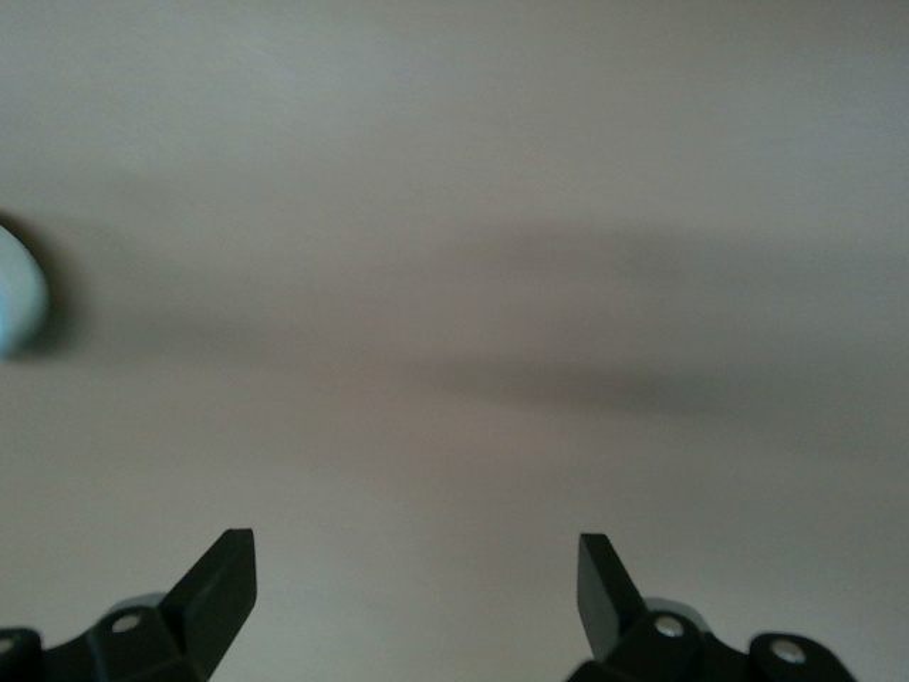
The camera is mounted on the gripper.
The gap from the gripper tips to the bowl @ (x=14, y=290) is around 38.4 centimeters.
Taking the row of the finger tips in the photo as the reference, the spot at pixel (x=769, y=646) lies below it.
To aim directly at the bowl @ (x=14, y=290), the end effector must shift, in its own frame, up.
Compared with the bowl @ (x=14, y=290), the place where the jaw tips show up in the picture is lower.
